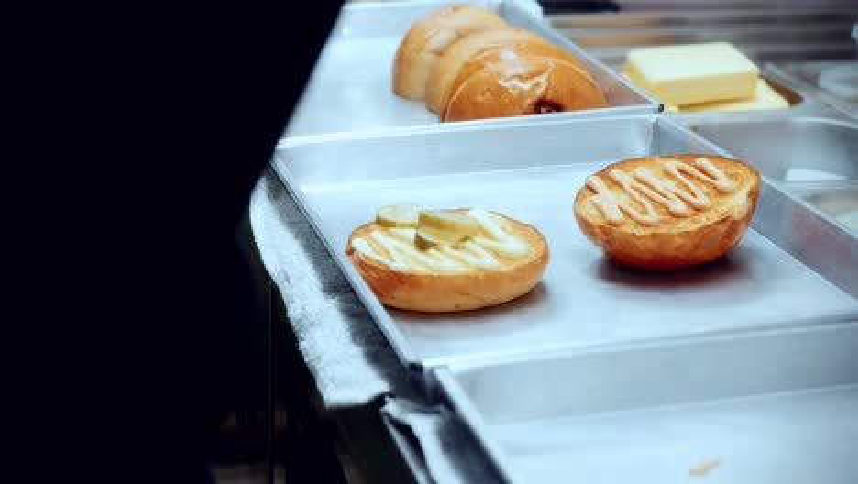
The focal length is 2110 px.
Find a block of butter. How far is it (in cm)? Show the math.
Position in the image: (693, 72)
Edge pixels: (627, 70), (758, 76)
Size in pixels = √((758 − 627)² + (76 − 70)²) = 131 px
Actual size ≈ 9.8 cm
Distance from the camera = focal length × actual size ÷ size in pixels = 2110 × 9.8 ÷ 131 = 157.8 cm
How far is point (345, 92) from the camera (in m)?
1.62
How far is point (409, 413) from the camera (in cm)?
103.2
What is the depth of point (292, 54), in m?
0.74
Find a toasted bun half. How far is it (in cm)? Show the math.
Position in the image: (448, 279)
Edge pixels: (362, 275), (543, 268)
Size in pixels = √((543 − 362)² + (275 − 268)²) = 181 px
Actual size ≈ 10.1 cm
Distance from the camera = focal length × actual size ÷ size in pixels = 2110 × 10.1 ÷ 181 = 117.7 cm
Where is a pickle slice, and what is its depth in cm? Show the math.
Position in the image: (450, 224)
Edge pixels: (418, 220), (479, 230)
Size in pixels = √((479 − 418)² + (230 − 220)²) = 62 px
Actual size ≈ 3.5 cm
Distance from the camera = focal length × actual size ÷ size in pixels = 2110 × 3.5 ÷ 62 = 119.1 cm
